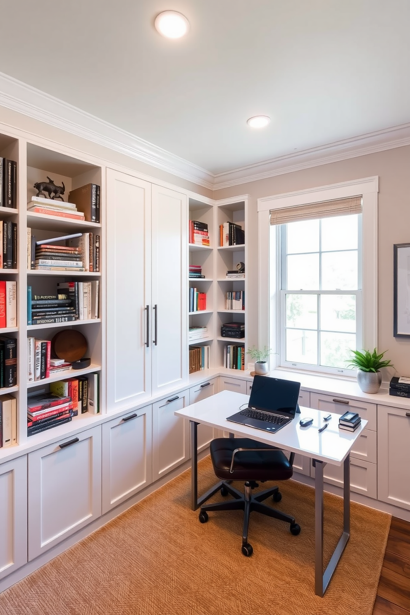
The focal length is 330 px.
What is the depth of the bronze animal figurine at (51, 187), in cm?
221.9
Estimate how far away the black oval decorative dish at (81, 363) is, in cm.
227.5
